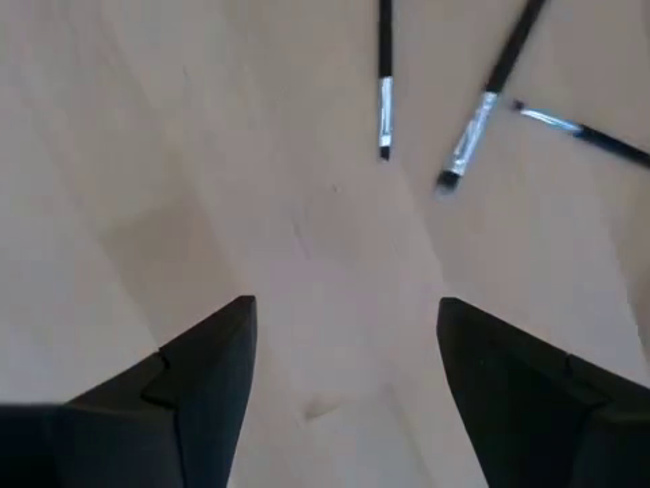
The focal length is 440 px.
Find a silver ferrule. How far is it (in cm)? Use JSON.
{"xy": [467, 144], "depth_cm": 21.2}
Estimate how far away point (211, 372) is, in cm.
7.3
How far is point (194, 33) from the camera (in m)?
0.188
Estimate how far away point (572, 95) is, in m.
0.217
